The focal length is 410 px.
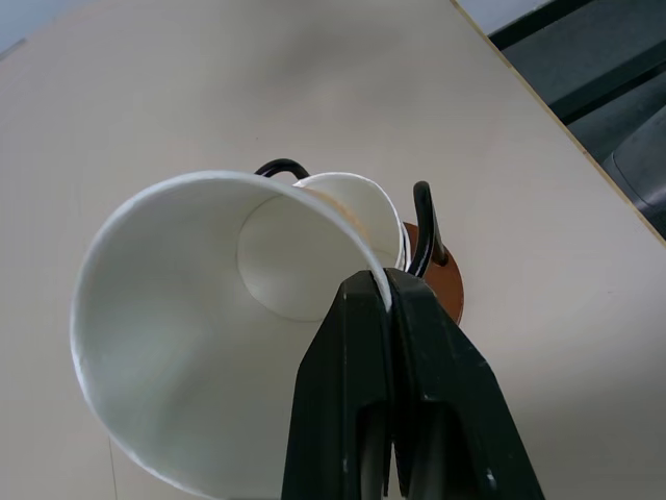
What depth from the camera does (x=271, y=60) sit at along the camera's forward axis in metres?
0.369

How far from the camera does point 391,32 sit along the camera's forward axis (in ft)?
1.116

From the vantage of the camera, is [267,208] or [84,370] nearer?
[84,370]

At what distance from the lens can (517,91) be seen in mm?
296

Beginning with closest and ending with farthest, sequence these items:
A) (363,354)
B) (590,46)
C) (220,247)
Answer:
1. (363,354)
2. (220,247)
3. (590,46)

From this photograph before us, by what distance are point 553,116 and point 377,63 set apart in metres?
0.141

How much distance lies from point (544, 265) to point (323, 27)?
27.3 cm

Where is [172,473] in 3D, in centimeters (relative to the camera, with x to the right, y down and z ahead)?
(-3.3, 4.6, 8.3)

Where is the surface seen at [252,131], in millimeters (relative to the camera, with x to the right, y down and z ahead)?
(-70, -102, 350)

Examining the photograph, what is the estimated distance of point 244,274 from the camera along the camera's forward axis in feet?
0.511

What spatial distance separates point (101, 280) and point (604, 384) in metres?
0.253

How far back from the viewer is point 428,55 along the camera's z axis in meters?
0.324

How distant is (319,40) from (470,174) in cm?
18.6

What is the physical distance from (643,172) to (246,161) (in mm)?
402

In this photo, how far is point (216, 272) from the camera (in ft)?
0.467

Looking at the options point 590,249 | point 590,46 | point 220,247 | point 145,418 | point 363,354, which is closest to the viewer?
point 363,354

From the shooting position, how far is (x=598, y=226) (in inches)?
9.93

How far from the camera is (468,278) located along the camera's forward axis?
262mm

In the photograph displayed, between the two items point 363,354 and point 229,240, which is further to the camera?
point 229,240

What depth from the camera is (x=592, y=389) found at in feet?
0.743

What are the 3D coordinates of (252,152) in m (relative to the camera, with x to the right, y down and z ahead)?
(-0.068, -0.082, 0.343)

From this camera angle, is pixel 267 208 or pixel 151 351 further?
pixel 267 208

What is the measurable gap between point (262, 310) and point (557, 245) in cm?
19.5
